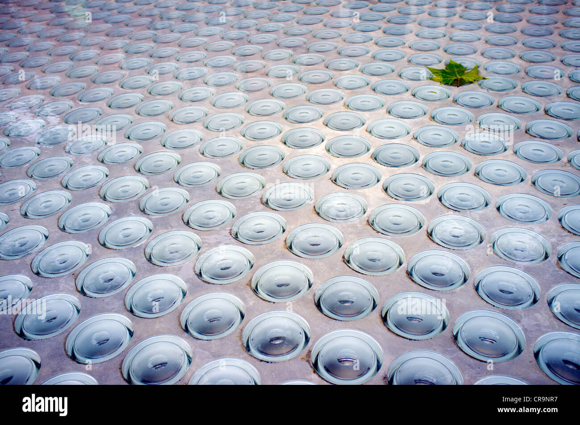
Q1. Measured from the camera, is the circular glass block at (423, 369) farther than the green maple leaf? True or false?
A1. False

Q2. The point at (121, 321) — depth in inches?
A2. 38.9 in

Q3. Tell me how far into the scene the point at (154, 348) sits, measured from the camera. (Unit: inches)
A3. 37.3 in

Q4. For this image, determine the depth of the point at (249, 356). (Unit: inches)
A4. 36.6 in

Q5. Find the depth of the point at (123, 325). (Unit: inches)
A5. 38.7 in

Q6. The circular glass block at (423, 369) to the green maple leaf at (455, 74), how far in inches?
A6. 37.7 in

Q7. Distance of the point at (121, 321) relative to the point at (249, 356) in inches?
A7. 9.4 in

